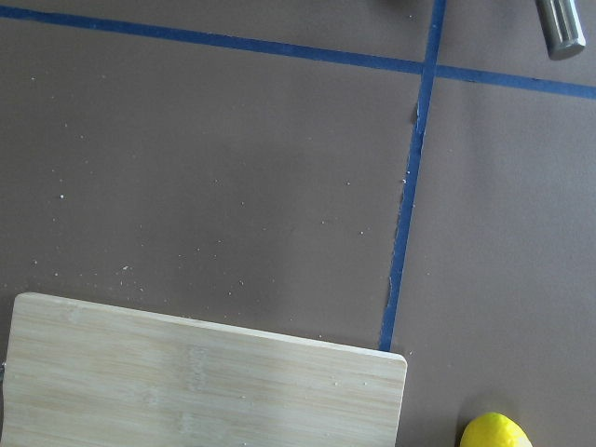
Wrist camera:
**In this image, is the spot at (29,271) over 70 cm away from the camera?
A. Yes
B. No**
B

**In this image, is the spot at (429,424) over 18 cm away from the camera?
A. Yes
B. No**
A

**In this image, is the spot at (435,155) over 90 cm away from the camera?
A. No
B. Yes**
A

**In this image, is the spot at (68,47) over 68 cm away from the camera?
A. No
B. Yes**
A

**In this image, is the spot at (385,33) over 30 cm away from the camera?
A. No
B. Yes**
B

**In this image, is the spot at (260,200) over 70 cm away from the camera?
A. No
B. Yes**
A

